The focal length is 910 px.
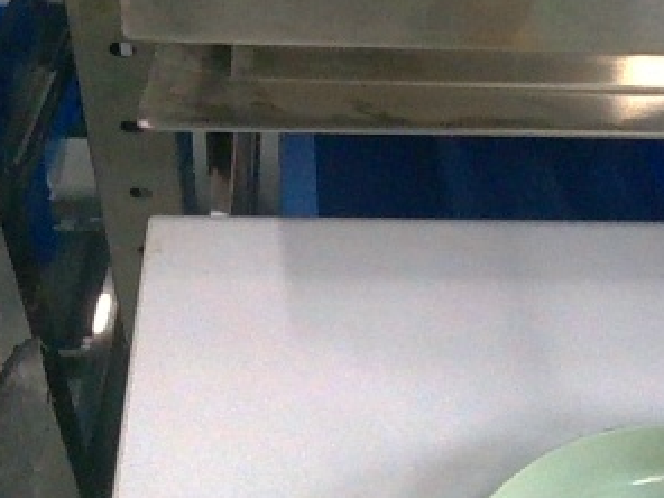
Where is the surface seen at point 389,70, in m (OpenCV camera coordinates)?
(0.019, -0.061, 0.306)

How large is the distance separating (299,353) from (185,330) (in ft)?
0.14

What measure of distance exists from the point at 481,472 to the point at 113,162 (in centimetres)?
28.2

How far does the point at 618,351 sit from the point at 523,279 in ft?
0.15

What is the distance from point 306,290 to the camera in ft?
1.13

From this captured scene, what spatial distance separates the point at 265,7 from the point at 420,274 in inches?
5.34

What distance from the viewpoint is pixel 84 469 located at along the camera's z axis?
722 millimetres

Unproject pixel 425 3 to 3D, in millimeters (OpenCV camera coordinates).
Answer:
(27, -71, 258)

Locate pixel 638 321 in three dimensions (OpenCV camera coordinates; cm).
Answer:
(11.6, 2.8, 34.5)

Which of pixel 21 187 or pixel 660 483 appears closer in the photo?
pixel 660 483

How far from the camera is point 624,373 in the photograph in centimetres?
32.8

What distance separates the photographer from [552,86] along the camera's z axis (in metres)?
0.31

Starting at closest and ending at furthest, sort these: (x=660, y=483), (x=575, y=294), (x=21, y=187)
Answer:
(x=660, y=483) < (x=575, y=294) < (x=21, y=187)

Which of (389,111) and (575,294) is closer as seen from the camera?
(389,111)

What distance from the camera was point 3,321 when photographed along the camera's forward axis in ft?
1.78

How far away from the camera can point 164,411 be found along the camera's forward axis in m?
0.31

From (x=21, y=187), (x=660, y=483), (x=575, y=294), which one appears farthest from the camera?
(x=21, y=187)

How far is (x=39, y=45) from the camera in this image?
0.54 meters

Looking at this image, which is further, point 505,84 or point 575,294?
point 575,294

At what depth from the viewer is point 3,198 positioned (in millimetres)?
483

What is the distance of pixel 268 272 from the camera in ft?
1.14

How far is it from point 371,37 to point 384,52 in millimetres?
42

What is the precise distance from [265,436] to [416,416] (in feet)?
0.17
